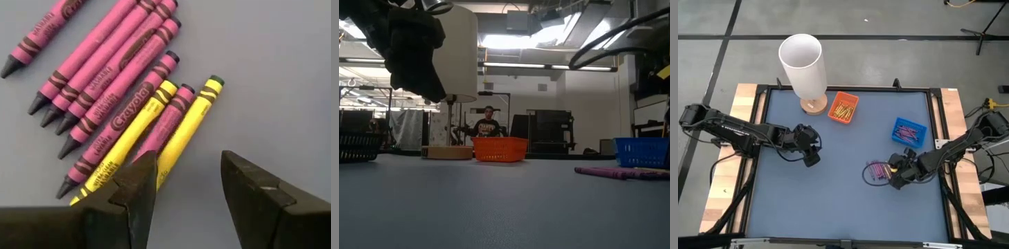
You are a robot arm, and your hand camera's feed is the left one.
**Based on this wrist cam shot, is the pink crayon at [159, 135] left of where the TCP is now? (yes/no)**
Yes

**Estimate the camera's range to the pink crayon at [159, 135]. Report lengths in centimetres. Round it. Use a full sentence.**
The pink crayon at [159, 135] appears at a camera distance of 11 centimetres.

